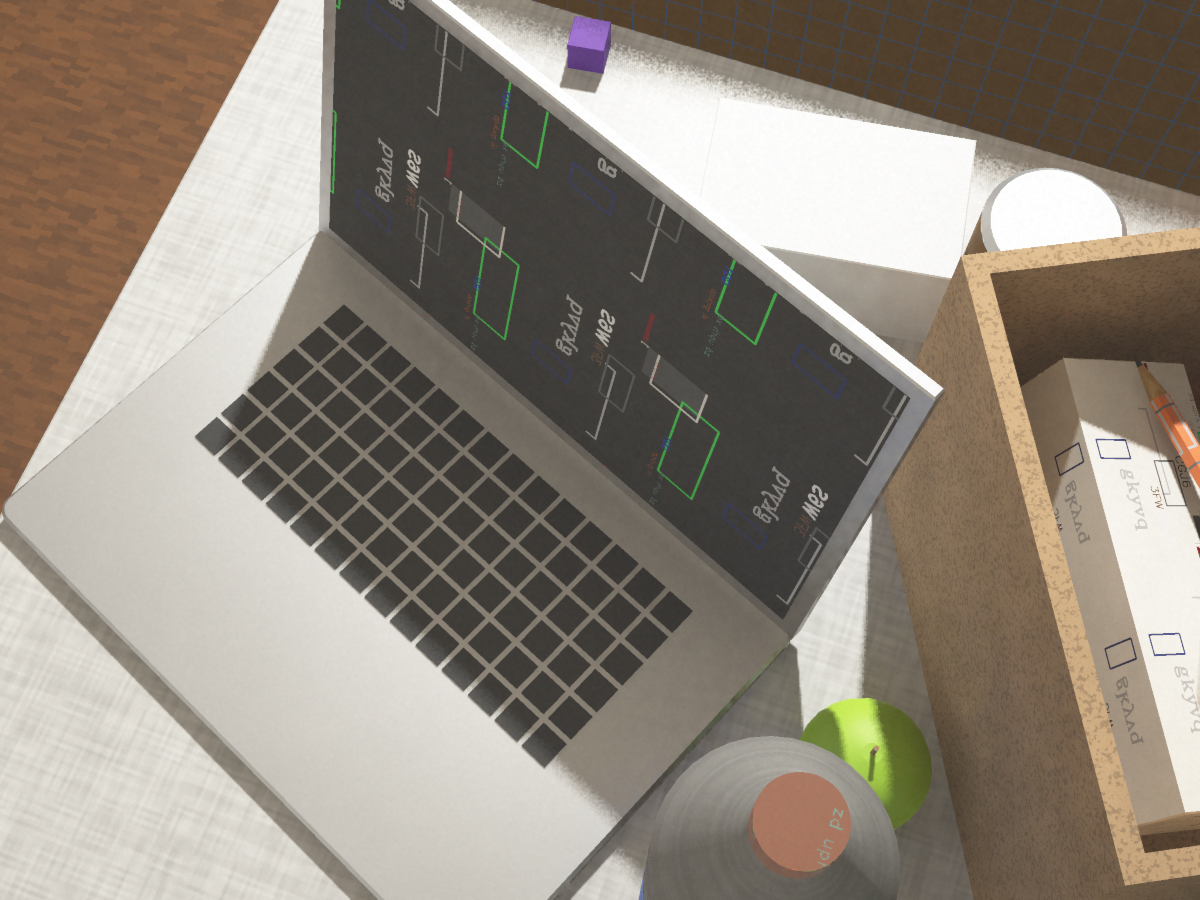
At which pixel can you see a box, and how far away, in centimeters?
[1131, 565], 67.0 centimeters

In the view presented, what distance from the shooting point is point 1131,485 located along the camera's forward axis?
2.257ft

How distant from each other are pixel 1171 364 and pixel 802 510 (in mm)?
182

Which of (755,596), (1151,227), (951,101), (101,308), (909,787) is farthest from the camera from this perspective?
(101,308)

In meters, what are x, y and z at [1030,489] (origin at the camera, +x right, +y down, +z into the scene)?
(0.170, 0.016, 0.622)

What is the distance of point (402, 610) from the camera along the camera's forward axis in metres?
0.817

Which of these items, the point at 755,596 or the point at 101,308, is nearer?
the point at 755,596

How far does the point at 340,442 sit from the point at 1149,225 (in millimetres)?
485

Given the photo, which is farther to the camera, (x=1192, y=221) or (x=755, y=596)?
(x=1192, y=221)

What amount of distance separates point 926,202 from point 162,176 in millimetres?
1353

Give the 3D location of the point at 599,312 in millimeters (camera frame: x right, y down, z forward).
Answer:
(0, -66, 760)

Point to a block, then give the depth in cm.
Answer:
(589, 44), 94.6 cm

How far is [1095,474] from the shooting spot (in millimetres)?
682

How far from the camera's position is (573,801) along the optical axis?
0.780m

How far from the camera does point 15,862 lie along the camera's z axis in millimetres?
779

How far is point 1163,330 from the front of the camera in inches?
29.04

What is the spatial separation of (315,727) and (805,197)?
0.377 meters

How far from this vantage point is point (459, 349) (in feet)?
2.877

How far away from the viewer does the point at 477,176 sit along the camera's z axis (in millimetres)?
764
